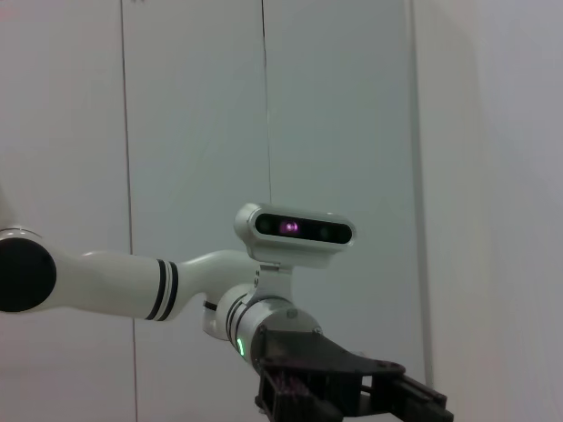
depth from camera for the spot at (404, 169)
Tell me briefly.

Its depth is about 136 centimetres.

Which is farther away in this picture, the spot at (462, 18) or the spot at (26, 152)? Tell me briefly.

the spot at (26, 152)

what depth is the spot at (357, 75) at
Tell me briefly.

Somewhere near 137 centimetres.

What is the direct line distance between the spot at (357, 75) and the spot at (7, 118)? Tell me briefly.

Somewhere around 88 centimetres.

